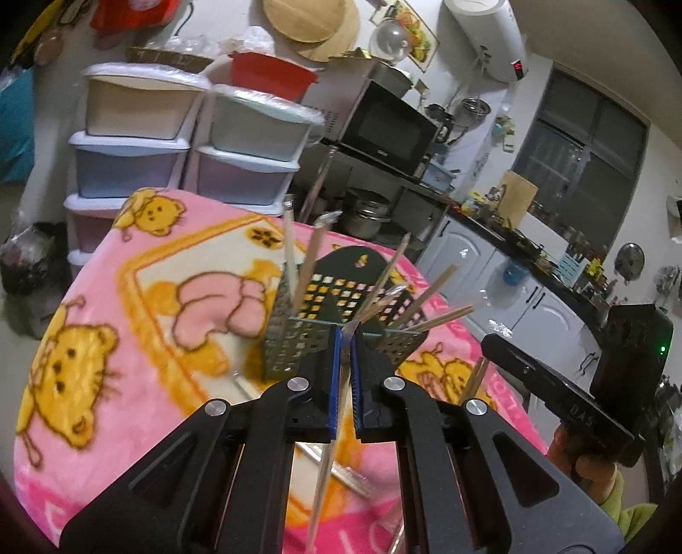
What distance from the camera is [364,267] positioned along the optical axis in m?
0.313

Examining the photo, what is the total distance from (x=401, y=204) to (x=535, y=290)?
114.6 centimetres

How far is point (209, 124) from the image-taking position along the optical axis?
1.812 ft

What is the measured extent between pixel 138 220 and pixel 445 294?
1802mm

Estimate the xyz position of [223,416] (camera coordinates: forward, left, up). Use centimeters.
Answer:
(6.2, 3.3, -4.2)

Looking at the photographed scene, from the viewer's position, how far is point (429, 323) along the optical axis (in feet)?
0.979

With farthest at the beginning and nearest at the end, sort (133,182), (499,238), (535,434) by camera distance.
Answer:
(499,238)
(133,182)
(535,434)

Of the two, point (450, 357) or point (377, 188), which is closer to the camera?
point (450, 357)

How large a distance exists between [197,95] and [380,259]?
63.3 centimetres

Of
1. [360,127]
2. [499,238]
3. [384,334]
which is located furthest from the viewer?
[499,238]

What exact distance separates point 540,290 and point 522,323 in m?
0.249

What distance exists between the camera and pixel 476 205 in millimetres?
1884

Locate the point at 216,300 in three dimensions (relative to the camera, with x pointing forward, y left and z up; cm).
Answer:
(34.8, 17.7, -4.1)

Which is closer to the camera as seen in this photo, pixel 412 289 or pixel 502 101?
pixel 412 289

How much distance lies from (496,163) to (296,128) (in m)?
1.956

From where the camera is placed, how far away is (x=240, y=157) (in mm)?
624

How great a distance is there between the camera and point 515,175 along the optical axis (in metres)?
1.733

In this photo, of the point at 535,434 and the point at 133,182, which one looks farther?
the point at 133,182

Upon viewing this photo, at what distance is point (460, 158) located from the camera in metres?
1.801

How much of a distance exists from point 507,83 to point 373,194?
1661 mm

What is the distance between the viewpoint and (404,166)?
0.979 m

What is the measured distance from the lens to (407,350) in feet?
1.031

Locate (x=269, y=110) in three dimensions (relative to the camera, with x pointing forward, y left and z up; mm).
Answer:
(562, 180, 412)
